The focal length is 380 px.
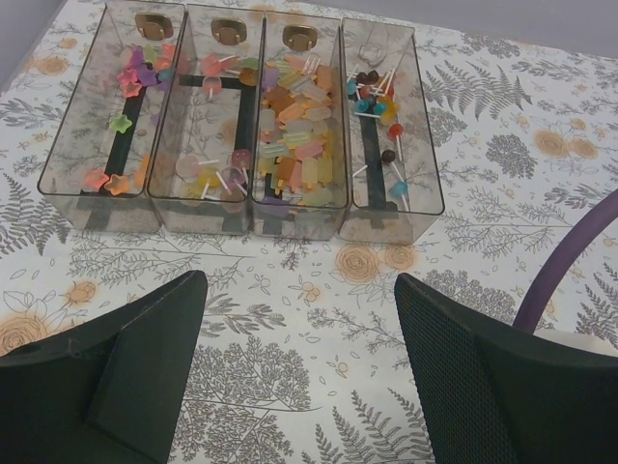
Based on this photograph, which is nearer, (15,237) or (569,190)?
(15,237)

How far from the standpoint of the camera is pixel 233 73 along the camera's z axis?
42.6 cm

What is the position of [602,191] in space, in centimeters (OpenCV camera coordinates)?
(33.0, -4.8, 41.1)

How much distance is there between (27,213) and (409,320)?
1.145 ft

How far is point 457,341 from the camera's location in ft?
0.296

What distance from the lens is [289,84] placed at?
0.419m

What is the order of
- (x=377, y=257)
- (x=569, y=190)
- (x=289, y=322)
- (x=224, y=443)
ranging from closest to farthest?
(x=224, y=443) → (x=289, y=322) → (x=377, y=257) → (x=569, y=190)

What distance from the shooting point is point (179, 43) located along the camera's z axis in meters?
0.372

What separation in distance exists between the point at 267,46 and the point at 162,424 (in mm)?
412

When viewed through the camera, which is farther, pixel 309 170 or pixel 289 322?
pixel 309 170

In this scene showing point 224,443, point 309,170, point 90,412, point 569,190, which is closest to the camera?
point 90,412

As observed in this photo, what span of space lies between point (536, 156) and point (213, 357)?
15.89 inches

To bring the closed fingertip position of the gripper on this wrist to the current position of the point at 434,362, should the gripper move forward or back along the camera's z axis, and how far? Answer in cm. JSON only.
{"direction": "back", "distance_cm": 4.4}

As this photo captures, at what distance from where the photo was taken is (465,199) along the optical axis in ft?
1.270

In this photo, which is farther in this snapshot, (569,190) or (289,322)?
(569,190)

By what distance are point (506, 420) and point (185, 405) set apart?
0.259 m

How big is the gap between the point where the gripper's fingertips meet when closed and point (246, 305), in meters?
0.176

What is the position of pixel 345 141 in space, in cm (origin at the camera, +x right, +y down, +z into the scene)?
(3.8, -8.1, 32.9)

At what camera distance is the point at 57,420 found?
6.2 centimetres

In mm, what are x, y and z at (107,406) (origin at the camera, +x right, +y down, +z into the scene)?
(-40, 35, 77)

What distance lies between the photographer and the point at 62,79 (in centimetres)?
40.4

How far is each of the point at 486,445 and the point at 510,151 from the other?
42.2 centimetres

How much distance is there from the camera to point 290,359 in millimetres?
300

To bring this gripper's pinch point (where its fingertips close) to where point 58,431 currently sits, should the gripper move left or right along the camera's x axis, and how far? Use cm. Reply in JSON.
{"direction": "left", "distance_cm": 4.0}

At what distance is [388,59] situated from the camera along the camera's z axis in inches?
16.82

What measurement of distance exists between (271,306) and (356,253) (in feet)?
0.302

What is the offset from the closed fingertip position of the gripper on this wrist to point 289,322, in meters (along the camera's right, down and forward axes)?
(-0.009, 0.054, 0.163)
